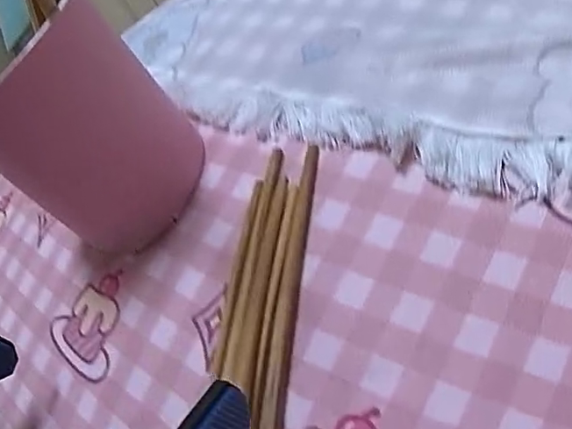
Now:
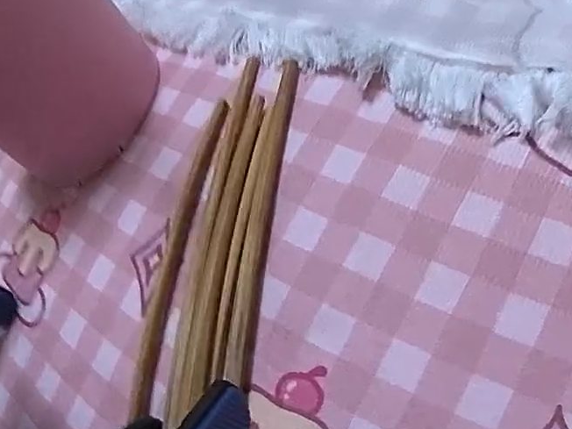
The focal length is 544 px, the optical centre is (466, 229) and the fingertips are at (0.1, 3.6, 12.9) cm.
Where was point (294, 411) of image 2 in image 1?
out of view
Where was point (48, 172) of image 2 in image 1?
[105, 241]
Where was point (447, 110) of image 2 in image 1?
[473, 179]
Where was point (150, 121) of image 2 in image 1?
[199, 194]
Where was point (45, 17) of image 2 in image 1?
[101, 104]
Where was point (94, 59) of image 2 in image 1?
[146, 139]
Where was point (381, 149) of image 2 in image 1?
[416, 216]
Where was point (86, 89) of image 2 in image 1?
[140, 166]
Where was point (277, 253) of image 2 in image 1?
[329, 311]
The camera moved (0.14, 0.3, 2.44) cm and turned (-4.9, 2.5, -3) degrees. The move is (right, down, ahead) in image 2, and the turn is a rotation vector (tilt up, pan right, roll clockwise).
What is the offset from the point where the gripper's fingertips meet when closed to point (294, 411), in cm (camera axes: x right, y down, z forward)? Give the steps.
In image 1: out of view, so can't triangulate
Depth by eye ≈ 14.1 cm
Right of the camera ≈ -4.8 cm
Down from the camera ≈ 5.1 cm
Offset = (right, down, depth) - fingertips = (-4.8, 5.1, 14.1) - (0.1, 3.6, 12.9) = (-4.9, 1.5, 1.2) cm
Is that point where the fingertips would close? maybe
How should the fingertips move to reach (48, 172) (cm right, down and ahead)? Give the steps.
In image 1: (105, 241)
Lens distortion: too large to triangulate
Depth by eye ≈ 17.7 cm
Right of the camera ≈ -17.5 cm
Down from the camera ≈ -2.4 cm
Offset = (right, down, depth) - fingertips = (-17.5, -2.4, 17.7) - (0.1, 3.6, 12.9) = (-17.6, -6.0, 4.8) cm
Is that point where the fingertips would close? no
